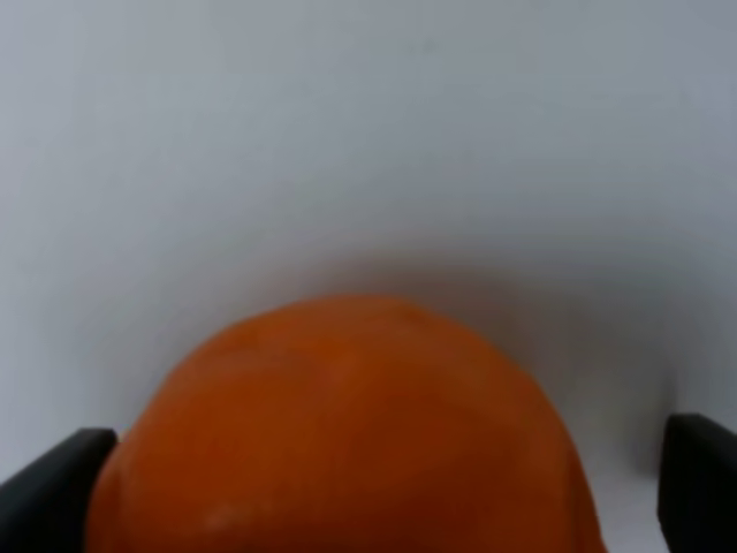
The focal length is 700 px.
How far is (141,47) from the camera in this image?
11.8 centimetres

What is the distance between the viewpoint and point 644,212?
0.403 ft

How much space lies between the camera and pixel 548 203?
0.123m

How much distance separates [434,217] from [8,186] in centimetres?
7.6

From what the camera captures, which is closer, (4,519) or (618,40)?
(4,519)

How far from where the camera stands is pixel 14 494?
0.303 ft

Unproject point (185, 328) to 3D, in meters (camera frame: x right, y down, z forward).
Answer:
(-0.035, 0.010, 0.133)

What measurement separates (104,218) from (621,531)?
4.60 inches

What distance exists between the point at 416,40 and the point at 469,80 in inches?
0.43

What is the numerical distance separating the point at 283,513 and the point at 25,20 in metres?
0.092

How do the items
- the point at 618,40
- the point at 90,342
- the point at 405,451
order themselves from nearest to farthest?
the point at 405,451 < the point at 618,40 < the point at 90,342

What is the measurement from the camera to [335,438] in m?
0.082

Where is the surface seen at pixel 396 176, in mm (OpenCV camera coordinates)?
(4, -18, 123)

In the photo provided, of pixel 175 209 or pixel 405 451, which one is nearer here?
pixel 405 451

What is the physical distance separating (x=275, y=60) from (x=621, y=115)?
58mm

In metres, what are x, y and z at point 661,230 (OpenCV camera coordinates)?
(0.051, -0.008, 0.124)

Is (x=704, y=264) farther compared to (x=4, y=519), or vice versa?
(x=704, y=264)

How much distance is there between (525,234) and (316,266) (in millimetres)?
38

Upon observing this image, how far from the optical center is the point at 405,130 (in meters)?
0.120

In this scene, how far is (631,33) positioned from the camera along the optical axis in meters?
0.114

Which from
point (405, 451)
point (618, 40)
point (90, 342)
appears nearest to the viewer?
point (405, 451)

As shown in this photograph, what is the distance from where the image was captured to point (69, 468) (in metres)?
0.099

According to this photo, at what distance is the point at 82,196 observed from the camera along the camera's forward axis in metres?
0.126
